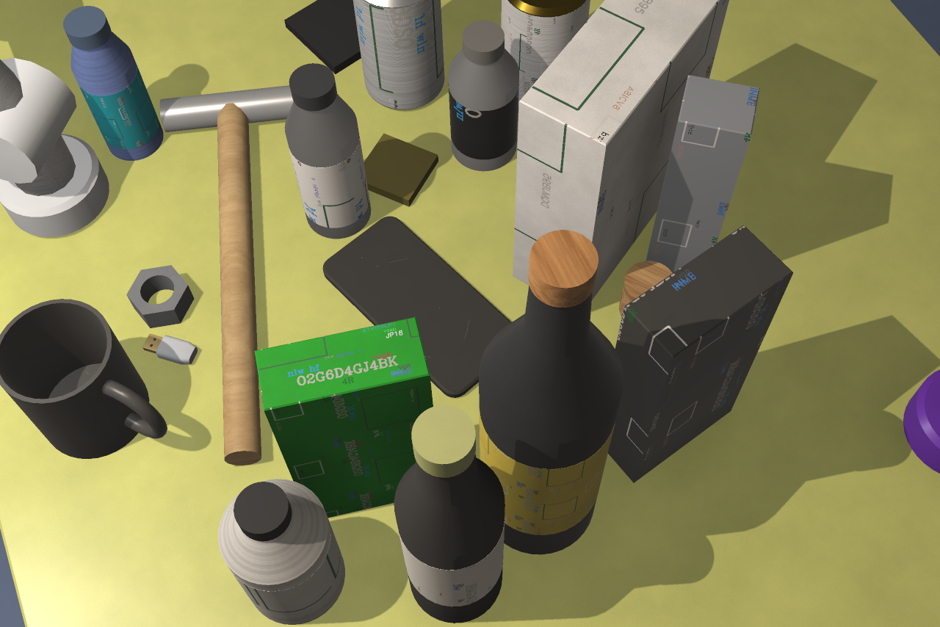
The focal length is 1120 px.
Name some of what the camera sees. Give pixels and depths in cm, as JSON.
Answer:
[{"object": "tile", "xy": [328, 31], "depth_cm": 94.7}, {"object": "phone", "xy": [422, 290], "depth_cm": 82.1}]

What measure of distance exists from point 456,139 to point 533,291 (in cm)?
39.2

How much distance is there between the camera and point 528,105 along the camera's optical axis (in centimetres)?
66.0

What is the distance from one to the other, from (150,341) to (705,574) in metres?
0.417

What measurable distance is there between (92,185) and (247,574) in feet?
1.181

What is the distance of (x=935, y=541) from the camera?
73.1 centimetres

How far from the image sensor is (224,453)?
2.464 feet

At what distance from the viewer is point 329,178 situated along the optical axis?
0.788 metres

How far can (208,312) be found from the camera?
82.4cm

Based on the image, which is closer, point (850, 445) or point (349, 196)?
point (850, 445)

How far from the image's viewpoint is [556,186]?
707 millimetres

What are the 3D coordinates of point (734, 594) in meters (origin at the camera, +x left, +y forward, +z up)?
(-0.169, 0.716, -0.180)

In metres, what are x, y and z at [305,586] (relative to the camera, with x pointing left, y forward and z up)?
(0.096, 0.654, -0.160)

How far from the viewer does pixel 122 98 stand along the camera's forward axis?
2.735 ft

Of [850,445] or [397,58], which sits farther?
[397,58]

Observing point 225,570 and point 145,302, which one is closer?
point 225,570

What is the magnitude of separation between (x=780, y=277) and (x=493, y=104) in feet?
0.932

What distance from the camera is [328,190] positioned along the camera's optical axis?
0.799 m
